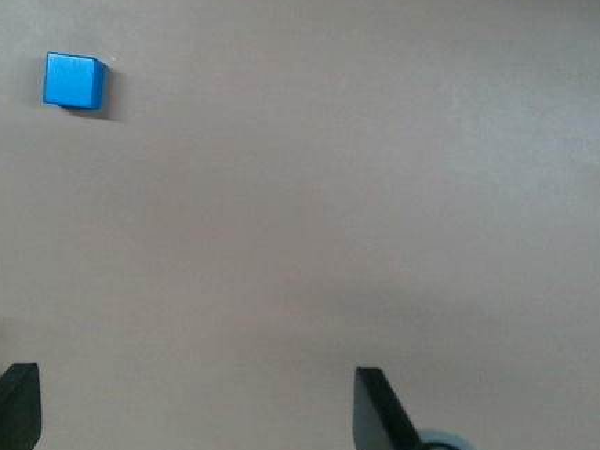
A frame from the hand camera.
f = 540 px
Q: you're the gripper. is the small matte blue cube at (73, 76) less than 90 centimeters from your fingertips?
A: Yep
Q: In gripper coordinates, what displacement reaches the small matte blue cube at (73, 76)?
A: Left by 14.8 centimeters, then up by 12.4 centimeters, then forward by 38.0 centimeters
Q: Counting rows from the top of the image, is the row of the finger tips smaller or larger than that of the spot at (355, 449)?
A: Smaller
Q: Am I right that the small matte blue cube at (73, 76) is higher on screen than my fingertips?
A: Yep
